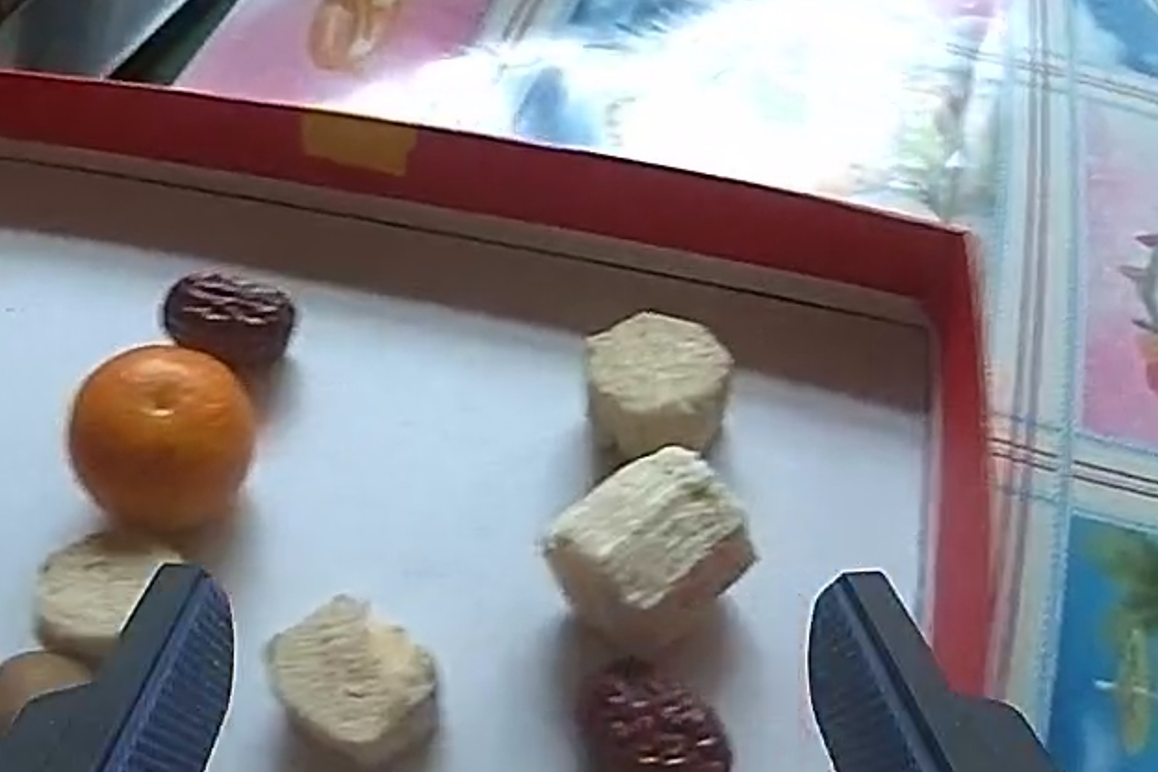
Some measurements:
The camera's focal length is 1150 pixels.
- Grasp planning: width of the round fruit near (164, 418), in centimeters?
- 3.2 centimeters
- Depth to the round fruit near (164, 418), please. Give it in centimeters.
- 18.5 centimeters
